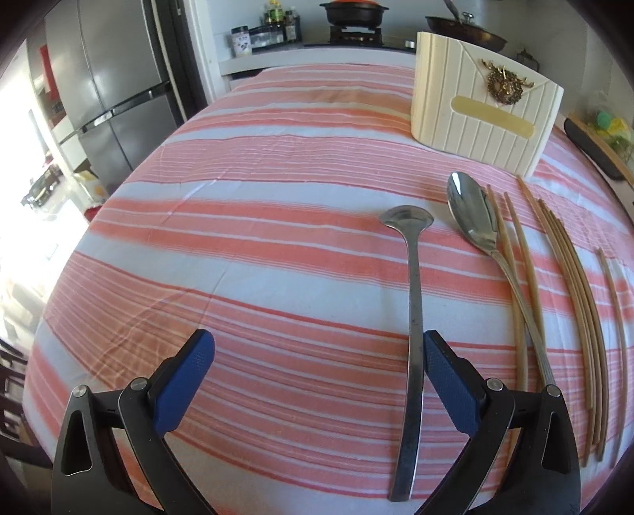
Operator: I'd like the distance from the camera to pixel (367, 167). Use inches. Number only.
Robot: 7.6
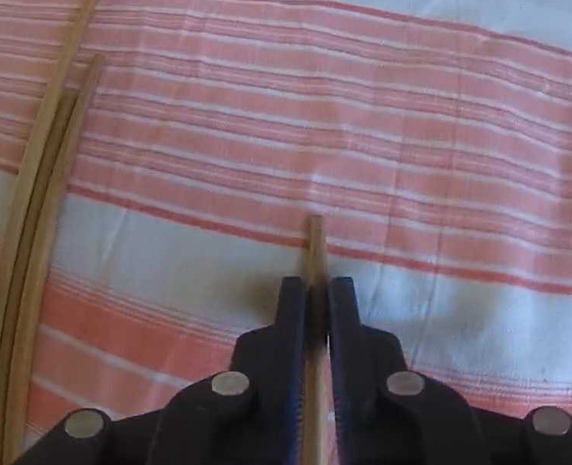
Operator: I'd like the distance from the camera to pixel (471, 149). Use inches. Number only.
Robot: 5.1
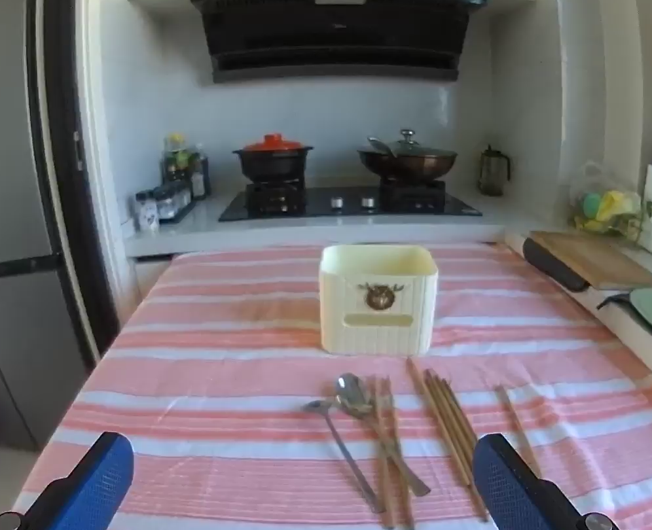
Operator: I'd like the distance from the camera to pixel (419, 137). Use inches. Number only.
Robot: 59.4
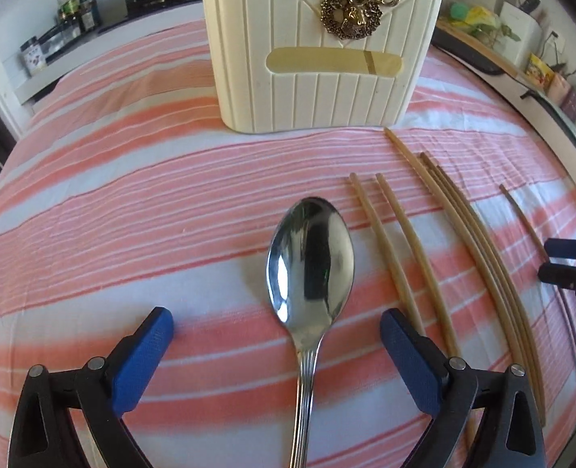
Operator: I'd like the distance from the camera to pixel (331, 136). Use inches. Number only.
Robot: 6.7
